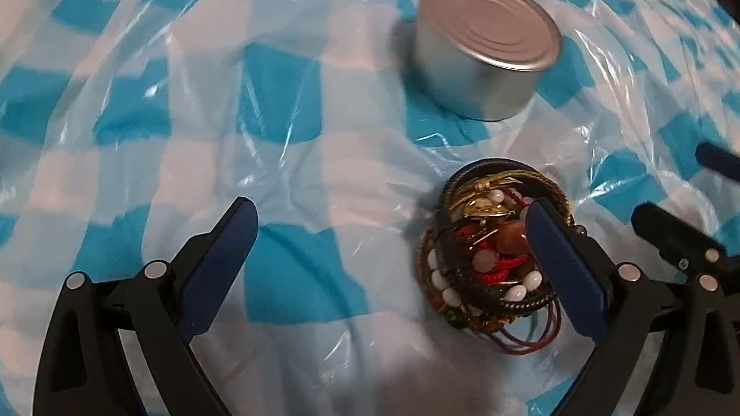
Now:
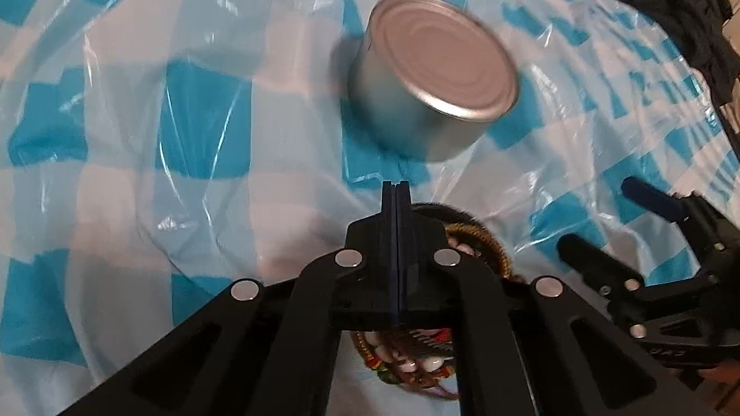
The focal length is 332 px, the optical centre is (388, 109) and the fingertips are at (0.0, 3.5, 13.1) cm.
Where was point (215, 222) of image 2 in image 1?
[290, 180]
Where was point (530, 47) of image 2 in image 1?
[576, 16]
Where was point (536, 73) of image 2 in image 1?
[583, 39]
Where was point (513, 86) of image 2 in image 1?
[556, 42]
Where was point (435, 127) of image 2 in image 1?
[488, 86]
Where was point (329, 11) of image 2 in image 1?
out of view
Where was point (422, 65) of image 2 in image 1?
[471, 30]
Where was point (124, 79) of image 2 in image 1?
[205, 64]
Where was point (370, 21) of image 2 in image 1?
out of view
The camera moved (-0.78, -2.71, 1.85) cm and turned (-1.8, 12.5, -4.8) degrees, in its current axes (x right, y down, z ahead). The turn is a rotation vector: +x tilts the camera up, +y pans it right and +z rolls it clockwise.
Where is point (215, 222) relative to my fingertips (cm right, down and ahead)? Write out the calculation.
In image 1: (290, 180)
Lens distortion: too large to triangulate
Estimated depth ≈ 13.3 cm
Right of the camera ≈ -8.1 cm
Down from the camera ≈ 5.3 cm
From the fingertips = (right, down, depth) - fingertips = (-8.1, 5.3, 13.3) - (0.0, 3.5, 13.1) = (-8.1, 1.8, 0.2) cm
Would the fingertips close on that exact spot? no
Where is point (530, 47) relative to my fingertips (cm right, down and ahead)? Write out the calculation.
In image 1: (576, 16)
Lens distortion: too large to triangulate
Estimated depth ≈ 27.7 cm
Right of the camera ≈ 12.8 cm
Down from the camera ≈ -5.6 cm
From the fingertips = (right, down, depth) - fingertips = (12.8, -5.6, 27.7) - (0.0, 3.5, 13.1) = (12.8, -9.1, 14.6) cm
Would the fingertips close on that exact spot? no
